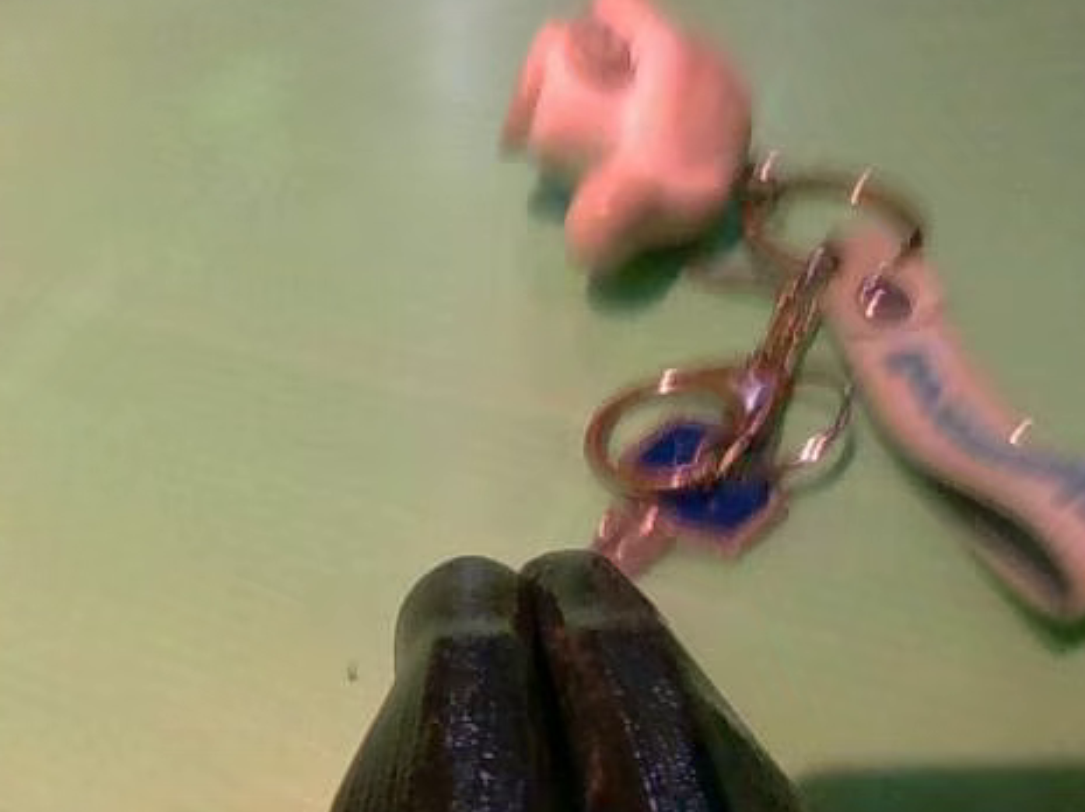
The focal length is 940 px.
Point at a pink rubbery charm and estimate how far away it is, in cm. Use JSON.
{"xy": [631, 110], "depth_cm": 14.0}
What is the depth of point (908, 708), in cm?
10.5
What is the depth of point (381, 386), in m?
0.14
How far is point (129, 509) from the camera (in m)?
0.14
